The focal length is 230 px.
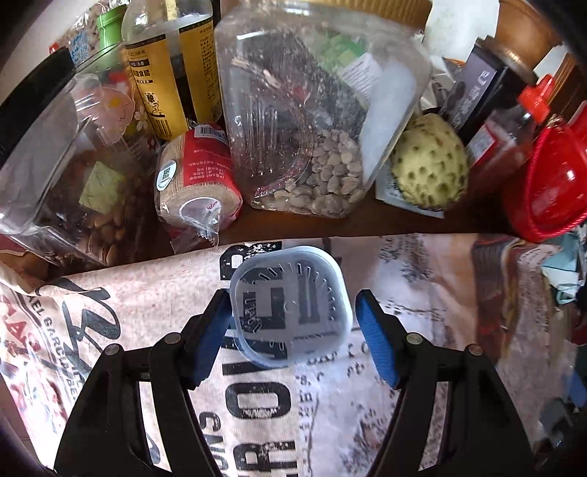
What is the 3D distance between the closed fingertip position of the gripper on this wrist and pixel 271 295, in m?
0.014

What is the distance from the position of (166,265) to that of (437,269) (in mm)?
186

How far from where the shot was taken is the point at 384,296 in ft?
0.450

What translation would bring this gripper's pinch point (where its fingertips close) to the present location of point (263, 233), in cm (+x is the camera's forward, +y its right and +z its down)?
(1.6, -1.9, -3.7)

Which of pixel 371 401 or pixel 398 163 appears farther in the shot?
pixel 398 163

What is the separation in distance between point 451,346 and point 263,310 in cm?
14.3

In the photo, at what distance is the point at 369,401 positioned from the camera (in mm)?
110

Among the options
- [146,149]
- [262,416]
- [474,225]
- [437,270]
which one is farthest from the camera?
[474,225]

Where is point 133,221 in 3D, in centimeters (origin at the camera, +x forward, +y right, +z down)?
(11.4, -9.9, -0.9)

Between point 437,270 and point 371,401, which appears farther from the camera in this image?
point 437,270

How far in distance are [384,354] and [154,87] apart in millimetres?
178

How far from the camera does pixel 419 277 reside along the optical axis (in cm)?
14.4

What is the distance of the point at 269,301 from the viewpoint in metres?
0.123

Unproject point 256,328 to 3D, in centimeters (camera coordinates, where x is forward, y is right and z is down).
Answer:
(11.7, -2.1, 5.1)

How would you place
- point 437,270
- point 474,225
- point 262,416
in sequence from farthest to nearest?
point 474,225
point 437,270
point 262,416

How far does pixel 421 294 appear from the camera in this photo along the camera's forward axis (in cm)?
13.9

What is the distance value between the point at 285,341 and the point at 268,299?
0.026 m

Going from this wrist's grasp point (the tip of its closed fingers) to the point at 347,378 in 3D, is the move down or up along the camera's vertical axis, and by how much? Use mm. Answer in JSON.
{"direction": "down", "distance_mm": 52}

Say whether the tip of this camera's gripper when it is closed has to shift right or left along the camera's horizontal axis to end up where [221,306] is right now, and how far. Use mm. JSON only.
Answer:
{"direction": "left", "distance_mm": 33}

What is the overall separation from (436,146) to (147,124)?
20.6 centimetres

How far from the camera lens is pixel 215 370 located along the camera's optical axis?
0.112 meters

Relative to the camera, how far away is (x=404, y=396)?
0.157 feet

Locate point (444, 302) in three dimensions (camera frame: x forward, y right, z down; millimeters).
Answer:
(137, 114, 50)

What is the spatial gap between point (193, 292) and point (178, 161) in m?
0.075

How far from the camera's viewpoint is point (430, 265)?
0.147m

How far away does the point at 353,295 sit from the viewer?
13.6 centimetres

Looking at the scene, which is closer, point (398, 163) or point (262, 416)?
point (262, 416)
